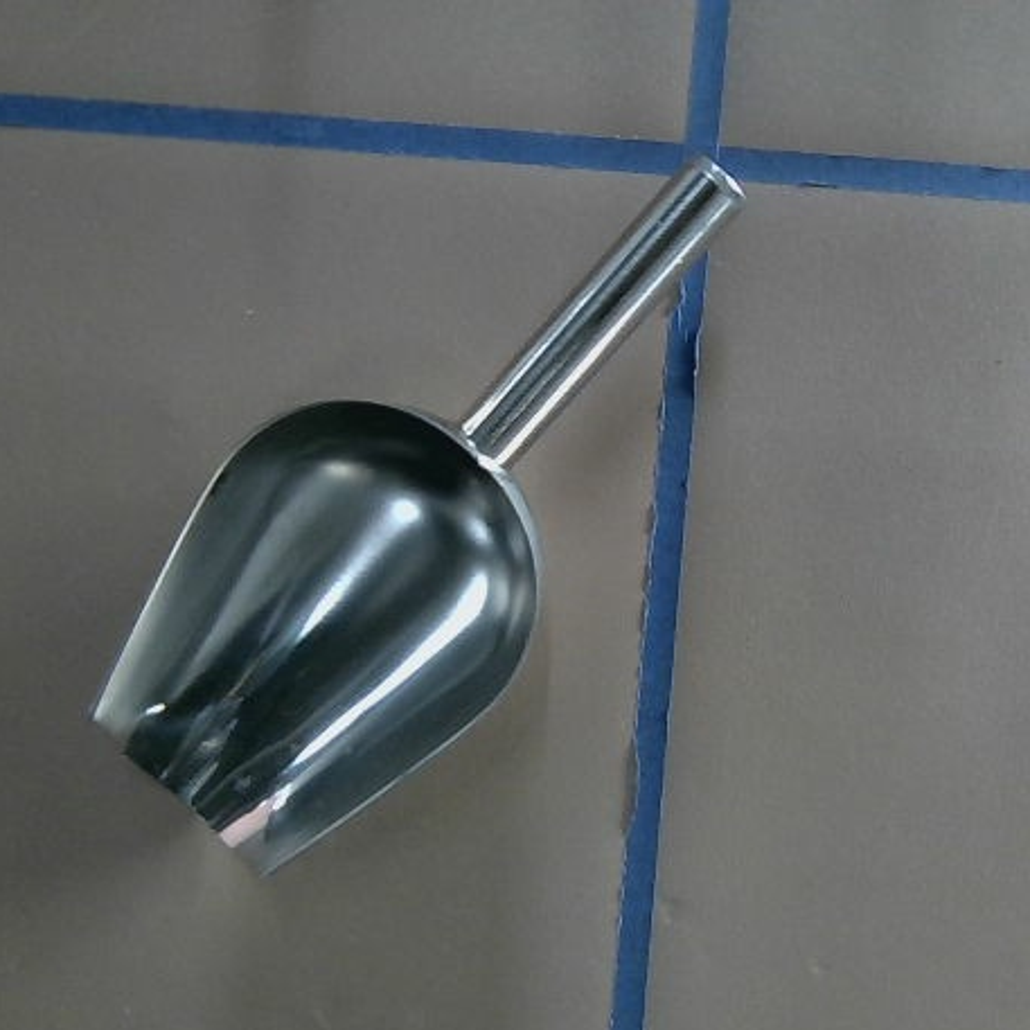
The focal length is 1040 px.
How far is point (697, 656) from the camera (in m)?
0.320
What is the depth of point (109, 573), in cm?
32.1
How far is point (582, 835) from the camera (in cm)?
32.1
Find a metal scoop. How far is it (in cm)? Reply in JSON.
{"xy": [339, 609], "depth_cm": 28.9}
